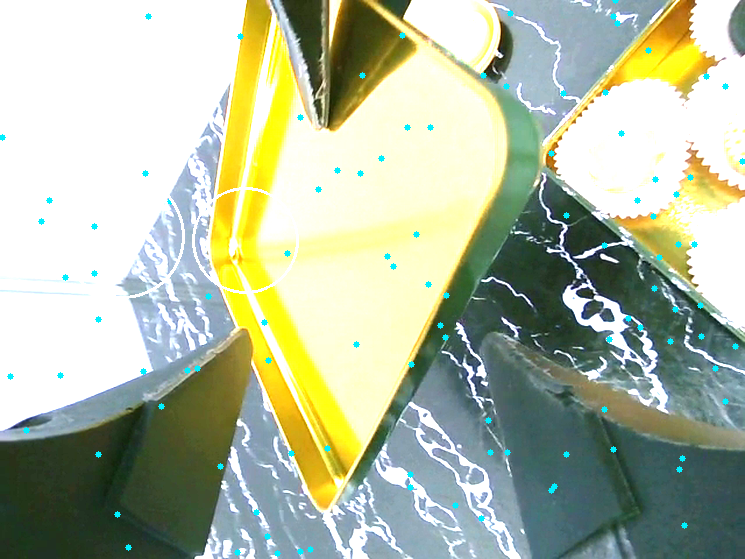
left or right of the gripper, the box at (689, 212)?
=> right
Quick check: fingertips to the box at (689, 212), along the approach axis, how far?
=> 11.6 cm
